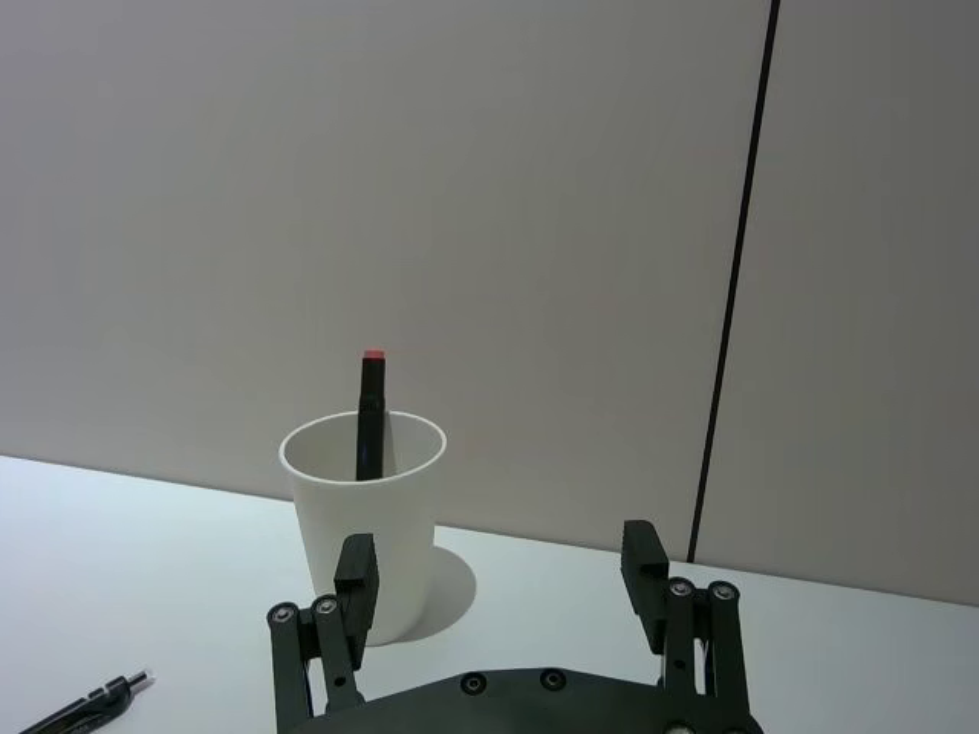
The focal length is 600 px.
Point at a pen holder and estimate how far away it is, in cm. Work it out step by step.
Location: (392, 505)
Opposite edges: (298, 517), (432, 534)
Size in pixels = √((432 − 298)² + (534 − 517)²) = 135 px
Actual size ≈ 7.0 cm
Distance from the camera = focal length × actual size ÷ size in pixels = 600 × 7.0 ÷ 135 = 31.1 cm
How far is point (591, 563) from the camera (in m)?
0.401
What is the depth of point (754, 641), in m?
0.338
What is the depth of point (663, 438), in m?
0.380
